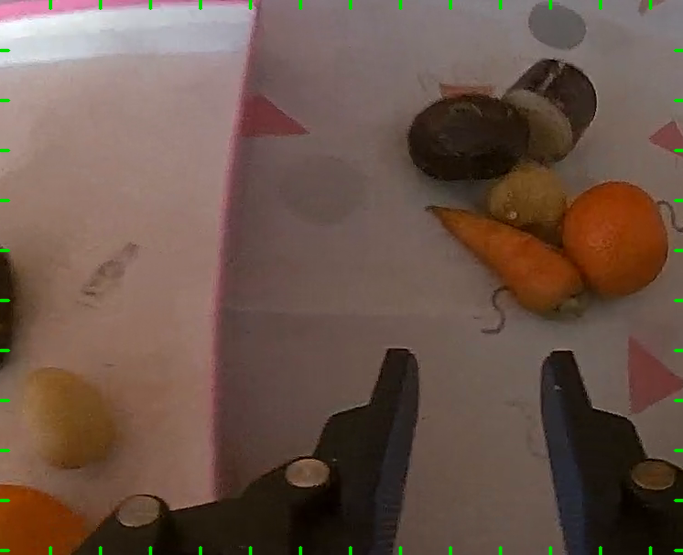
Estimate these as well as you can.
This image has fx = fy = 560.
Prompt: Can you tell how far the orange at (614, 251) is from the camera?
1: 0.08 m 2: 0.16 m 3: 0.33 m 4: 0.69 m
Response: 2

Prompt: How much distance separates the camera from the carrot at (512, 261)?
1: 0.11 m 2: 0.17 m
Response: 2

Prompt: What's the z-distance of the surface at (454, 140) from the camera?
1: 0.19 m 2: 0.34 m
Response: 1

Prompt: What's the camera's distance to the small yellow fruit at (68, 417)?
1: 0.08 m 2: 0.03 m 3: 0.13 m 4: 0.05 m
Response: 3

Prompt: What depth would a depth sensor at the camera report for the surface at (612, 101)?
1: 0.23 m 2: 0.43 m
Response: 1

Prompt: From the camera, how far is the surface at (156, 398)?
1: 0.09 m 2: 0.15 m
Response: 2

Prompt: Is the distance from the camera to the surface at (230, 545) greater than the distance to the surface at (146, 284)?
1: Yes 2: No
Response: 2

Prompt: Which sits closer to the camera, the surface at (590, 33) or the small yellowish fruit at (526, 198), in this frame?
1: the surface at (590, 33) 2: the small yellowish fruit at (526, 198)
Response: 2

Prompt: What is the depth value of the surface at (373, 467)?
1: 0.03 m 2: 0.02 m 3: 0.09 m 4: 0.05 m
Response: 3

